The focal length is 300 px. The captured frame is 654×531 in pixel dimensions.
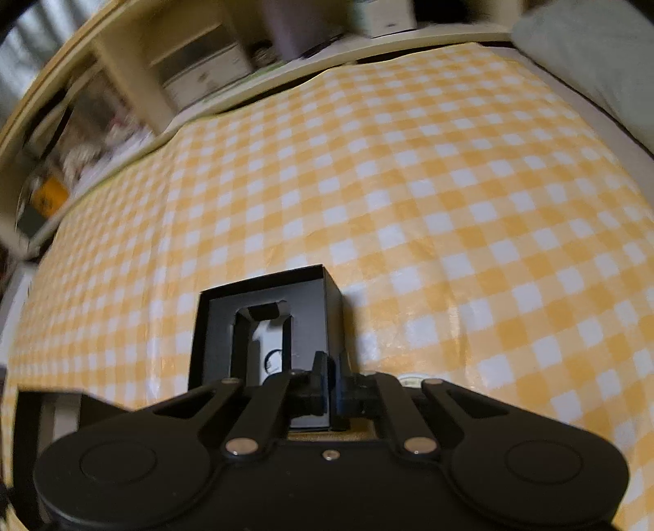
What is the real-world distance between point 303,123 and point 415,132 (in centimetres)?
14.4

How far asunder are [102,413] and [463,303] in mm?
296

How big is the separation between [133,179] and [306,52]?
0.38 m

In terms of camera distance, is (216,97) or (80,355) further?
(216,97)

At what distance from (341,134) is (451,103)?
5.44 inches

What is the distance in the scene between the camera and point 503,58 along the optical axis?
0.31 metres

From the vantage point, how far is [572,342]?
0.15m

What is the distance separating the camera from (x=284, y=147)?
0.33m

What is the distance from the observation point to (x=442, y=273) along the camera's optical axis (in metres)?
0.21

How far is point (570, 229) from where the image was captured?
187 millimetres

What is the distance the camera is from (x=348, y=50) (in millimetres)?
397

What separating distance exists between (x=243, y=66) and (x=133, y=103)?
0.723 ft

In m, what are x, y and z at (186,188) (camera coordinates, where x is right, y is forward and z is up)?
(-0.193, 0.350, 0.123)

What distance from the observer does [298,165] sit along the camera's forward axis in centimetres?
30.9

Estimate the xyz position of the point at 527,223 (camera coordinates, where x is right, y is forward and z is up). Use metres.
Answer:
(0.152, 0.201, 0.047)

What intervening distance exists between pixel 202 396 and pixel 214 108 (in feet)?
1.69

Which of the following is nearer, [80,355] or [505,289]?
[505,289]

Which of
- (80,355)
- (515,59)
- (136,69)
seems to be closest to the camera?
(80,355)

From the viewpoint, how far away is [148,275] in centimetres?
29.9

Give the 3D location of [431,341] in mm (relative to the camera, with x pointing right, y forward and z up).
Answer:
(63, 187, -38)

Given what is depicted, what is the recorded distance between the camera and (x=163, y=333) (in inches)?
10.18

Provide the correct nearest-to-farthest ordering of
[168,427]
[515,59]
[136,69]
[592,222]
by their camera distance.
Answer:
[168,427] < [592,222] < [515,59] < [136,69]

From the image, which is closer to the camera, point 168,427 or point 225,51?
point 168,427
